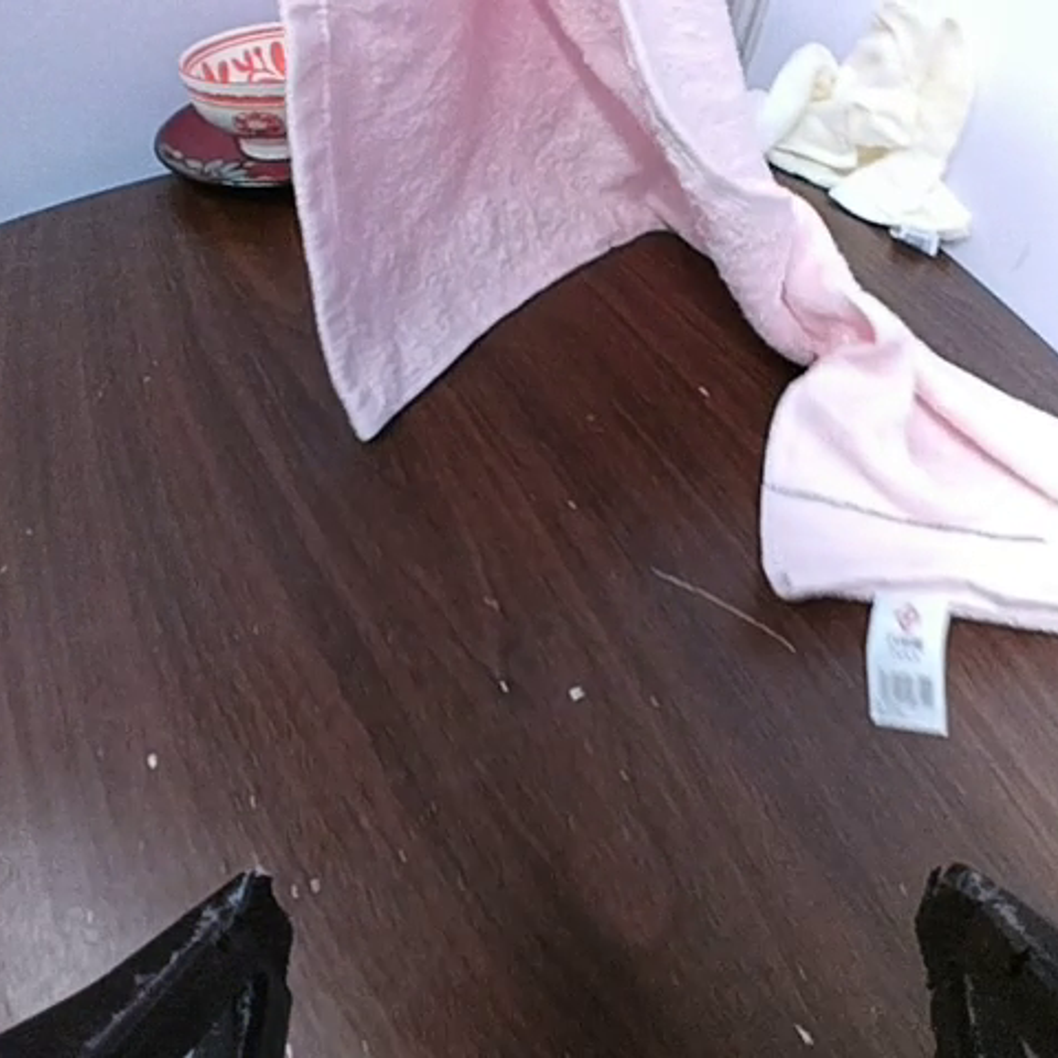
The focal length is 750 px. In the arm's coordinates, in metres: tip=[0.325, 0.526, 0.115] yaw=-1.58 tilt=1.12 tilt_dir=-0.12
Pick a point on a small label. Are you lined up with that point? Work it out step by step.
Small label: pixel (904, 627)
Going straight down, the gripper lands at: (524, 979)
Error right in the image ≈ 0.135 m
Error up in the image ≈ 0.119 m
Image right, in the arm's axes = (cos(yaw), sin(yaw)) = (cos(-1.58), sin(-1.58)) = (-0.009, -1.000)
Image up, in the arm's axes = (-sin(yaw), cos(yaw)) = (1.000, -0.009)
Move = error right * image right + error up * image up = 0.135 * (-0.009, -1.000) + 0.119 * (1.000, -0.009) = (0.118, -0.136) m
Target = tip + move = (0.325, 0.526) + (0.118, -0.136) = (0.443, 0.390) m
Distance to move = sqrt(0.118^2 + (-0.136)^2) = 0.180 m
Lined up (within 0.02 m)? 0.180 >= 0.02, so no
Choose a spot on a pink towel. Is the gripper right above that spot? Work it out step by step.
Pink towel: pixel (992, 497)
Going straight down, the gripper lands at: (524, 979)
Error right in the image ≈ 0.194 m
Error up in the image ≈ 0.182 m
Image right, in the arm's axes = (cos(yaw), sin(yaw)) = (cos(-1.58), sin(-1.58)) = (-0.009, -1.000)
Image up, in the arm's axes = (-sin(yaw), cos(yaw)) = (1.000, -0.009)
Move = error right * image right + error up * image up = 0.194 * (-0.009, -1.000) + 0.182 * (1.000, -0.009) = (0.180, -0.196) m
Target = tip + move = (0.325, 0.526) + (0.180, -0.196) = (0.505, 0.330) m
Distance to move = sqrt(0.180^2 + (-0.196)^2) = 0.266 m
Lined up (within 0.02 m)? 0.266 >= 0.02, so no
